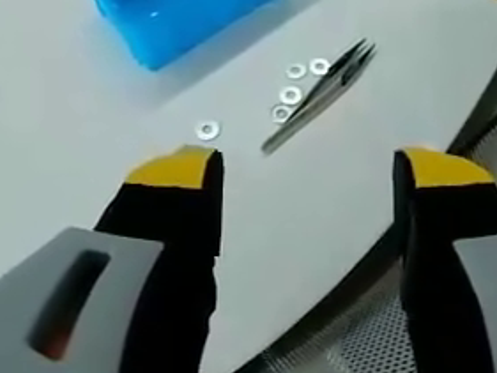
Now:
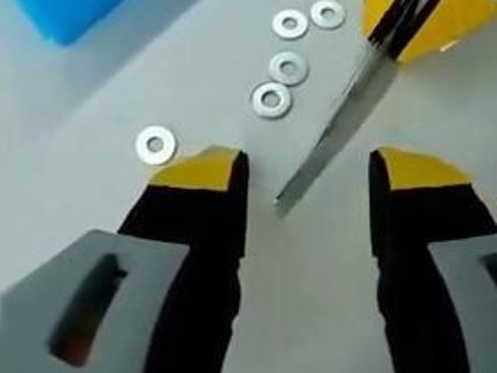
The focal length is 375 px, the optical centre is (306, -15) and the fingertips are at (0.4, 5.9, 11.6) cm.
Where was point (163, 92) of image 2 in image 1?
[215, 103]
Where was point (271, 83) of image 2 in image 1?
[282, 105]
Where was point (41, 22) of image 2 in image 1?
[139, 52]
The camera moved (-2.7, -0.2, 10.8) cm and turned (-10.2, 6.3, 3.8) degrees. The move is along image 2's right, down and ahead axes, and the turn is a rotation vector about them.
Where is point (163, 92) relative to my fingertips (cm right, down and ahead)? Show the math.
Same point in image 1: (215, 103)
Lens distortion: large, but it has little effect on this depth
With the camera's turn undone = (215, 103) rotated by (10.2, -6.3, -3.8) degrees = (180, 42)
Disparity in y = 42 − 92 = -50 px
Pixels from centre = 42 − (-15) = 57 px
Depth = (focal length × move down − pixels from centre × move ahead) ÷ disparity = (375 × (-0.2) − 57 × 10.8) ÷ (-50) = (-75 − 615.6) ÷ (-50) = -690.6 ÷ (-50) = 13.8 cm
Right of the camera ≈ -5.7 cm
Down from the camera ≈ 4.3 cm
Offset = (right, down, depth) − fingertips = (-5.7, 4.3, 13.8) − (0.4, 5.9, 11.6) = (-6.1, -1.6, 2.2) cm
Between the fingers? no
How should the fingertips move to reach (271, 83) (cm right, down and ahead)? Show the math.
Same point in image 1: (282, 105)
Lens distortion: small
With the camera's turn undone = (282, 105) rotated by (10.2, -6.3, -3.8) degrees = (248, 38)
Disparity in y = 38 − 83 = -45 px
Pixels from centre = 38 − (-15) = 53 px
Depth = (focal length × move down − pixels from centre × move ahead) ÷ disparity = (375 × (-0.2) − 53 × 10.8) ÷ (-45) = (-75 − 572.4) ÷ (-45) = -647.4 ÷ (-45) = 14.4 cm
Right of the camera = (x − centre x) × depth ÷ focal length = (271 − 306) × 14.4 ÷ 375 = -1.3 cm
Down from the camera = (y − centre y) × depth ÷ focal length = (83 − (-15)) × 14.4 ÷ 375 = 3.8 cm
Offset = (right, down, depth) − fingertips = (-1.3, 3.8, 14.4) − (0.4, 5.9, 11.6) = (-1.7, -2.1, 2.8) cm
Between the fingers? no
